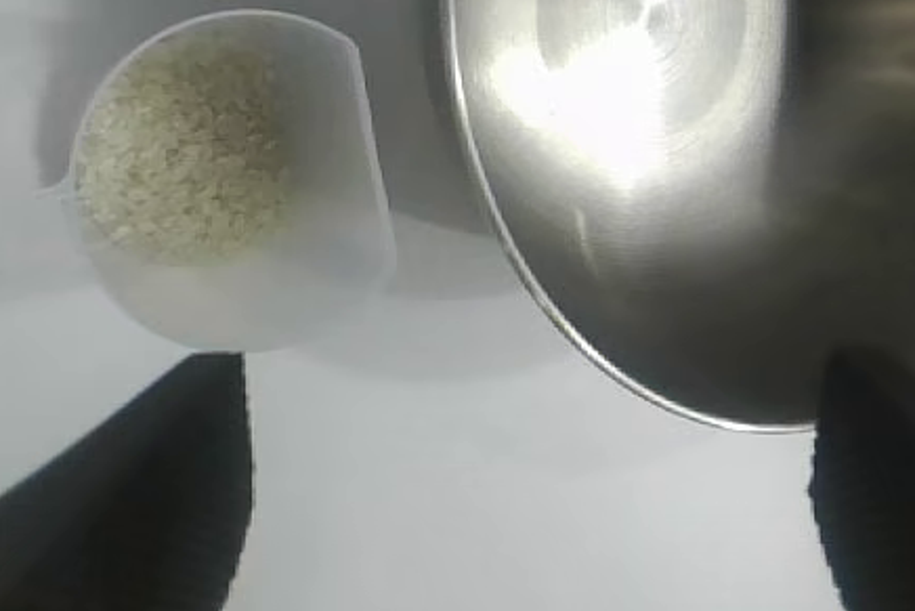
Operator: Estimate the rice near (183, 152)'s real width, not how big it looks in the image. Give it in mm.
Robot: 56 millimeters wide.
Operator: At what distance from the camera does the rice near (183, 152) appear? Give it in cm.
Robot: Estimated at 29.7 centimeters.
